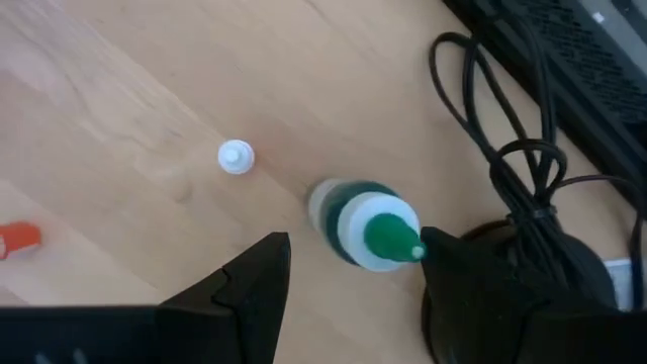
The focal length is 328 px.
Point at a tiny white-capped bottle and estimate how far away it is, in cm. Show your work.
Pixel: (234, 156)
Edges: (217, 157), (254, 157)
Size in the image = 254 - 217 = 37 px
True size ≈ 1.7 cm
Depth = focal length * true size / size in the image = 328 * 1.7 / 37 = 15.1 cm
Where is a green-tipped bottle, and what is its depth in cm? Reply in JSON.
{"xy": [369, 227], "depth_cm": 10.6}
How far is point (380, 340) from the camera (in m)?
0.211
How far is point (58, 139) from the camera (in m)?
0.177
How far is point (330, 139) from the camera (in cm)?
19.9
